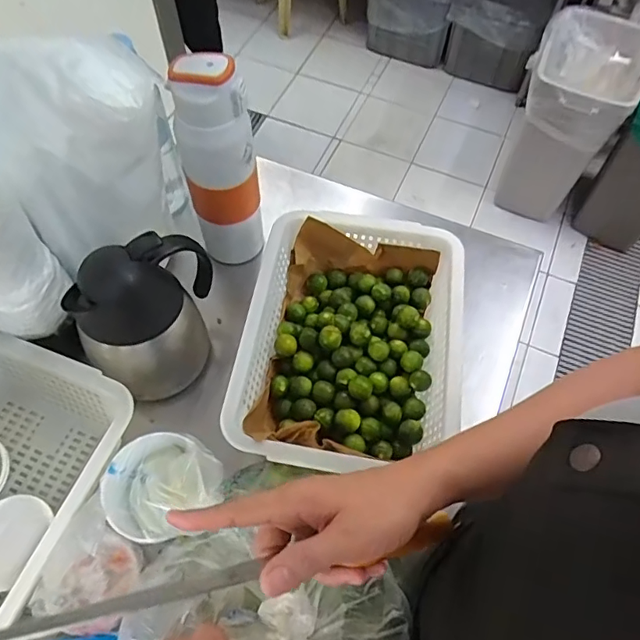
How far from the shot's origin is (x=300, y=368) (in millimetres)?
601

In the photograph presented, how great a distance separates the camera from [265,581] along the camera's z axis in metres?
0.290

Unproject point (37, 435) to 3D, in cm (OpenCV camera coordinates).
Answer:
(-32.7, 13.3, 59.5)

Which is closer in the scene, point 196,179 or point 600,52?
point 196,179

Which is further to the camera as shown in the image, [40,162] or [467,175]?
[467,175]

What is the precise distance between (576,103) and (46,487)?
5.041ft

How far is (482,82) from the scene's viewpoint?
235.6cm

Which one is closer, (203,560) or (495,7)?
(203,560)

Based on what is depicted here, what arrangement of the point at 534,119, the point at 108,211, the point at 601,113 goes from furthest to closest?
the point at 534,119 > the point at 601,113 > the point at 108,211

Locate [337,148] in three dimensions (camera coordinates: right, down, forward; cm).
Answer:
(8.0, -78.3, 234.6)

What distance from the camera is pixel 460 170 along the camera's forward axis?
2.264m

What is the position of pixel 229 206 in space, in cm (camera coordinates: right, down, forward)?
(-11.3, -14.1, 63.9)

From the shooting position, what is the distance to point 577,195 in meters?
1.787

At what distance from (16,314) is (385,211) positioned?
1.635ft

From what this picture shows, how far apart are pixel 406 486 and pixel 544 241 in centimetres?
170.0

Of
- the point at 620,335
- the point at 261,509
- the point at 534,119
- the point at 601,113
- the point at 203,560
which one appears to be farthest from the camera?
the point at 620,335

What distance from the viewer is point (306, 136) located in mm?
2374

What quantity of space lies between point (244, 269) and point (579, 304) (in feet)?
4.586

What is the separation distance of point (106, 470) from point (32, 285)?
201mm

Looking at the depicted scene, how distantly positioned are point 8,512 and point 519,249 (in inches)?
27.88

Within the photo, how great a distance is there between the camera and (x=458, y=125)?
86.99 inches

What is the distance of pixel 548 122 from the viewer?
1.534 meters

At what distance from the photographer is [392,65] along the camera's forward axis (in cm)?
252.6
